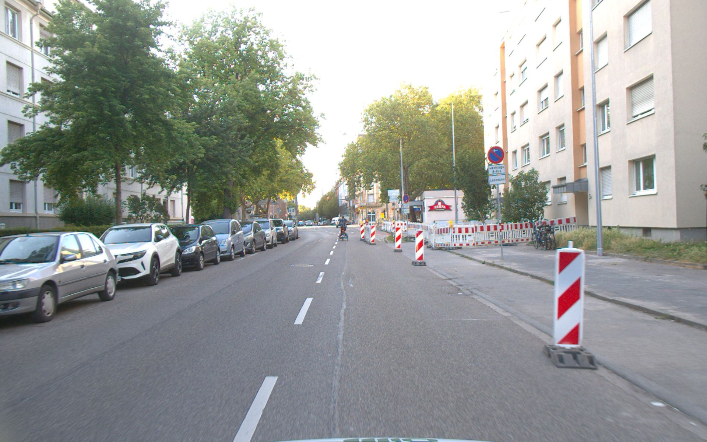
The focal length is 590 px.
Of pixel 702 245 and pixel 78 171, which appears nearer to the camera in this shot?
pixel 702 245

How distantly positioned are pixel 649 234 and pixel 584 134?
8.52 m

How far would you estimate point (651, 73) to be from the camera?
21.6 metres

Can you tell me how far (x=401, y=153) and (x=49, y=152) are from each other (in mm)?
54123

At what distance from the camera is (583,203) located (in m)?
30.7

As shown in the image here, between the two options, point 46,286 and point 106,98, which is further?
point 106,98

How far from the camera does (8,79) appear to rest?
31742 mm

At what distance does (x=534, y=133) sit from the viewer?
127 ft

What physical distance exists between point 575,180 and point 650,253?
13.9 meters

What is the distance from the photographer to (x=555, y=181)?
3418 centimetres

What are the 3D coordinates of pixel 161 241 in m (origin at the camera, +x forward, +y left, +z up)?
(15.90, 5.28, -0.62)

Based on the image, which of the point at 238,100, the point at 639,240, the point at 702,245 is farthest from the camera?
the point at 238,100

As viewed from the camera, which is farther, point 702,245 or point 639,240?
point 639,240

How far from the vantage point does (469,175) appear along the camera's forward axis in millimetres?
42454

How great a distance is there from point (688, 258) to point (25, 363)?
1504 centimetres

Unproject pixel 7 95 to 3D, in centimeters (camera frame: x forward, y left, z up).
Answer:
(3134, 1852, 613)

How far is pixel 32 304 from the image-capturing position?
9115 millimetres

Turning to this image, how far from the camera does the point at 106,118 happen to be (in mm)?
21678

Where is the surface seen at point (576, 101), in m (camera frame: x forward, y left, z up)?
(30.25, -11.04, 5.63)

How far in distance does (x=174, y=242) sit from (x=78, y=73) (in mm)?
8463

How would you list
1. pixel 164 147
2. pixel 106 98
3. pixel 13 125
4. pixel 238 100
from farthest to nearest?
pixel 238 100
pixel 13 125
pixel 164 147
pixel 106 98

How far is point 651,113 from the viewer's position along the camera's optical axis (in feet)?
71.0

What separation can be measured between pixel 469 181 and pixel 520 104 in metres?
6.38
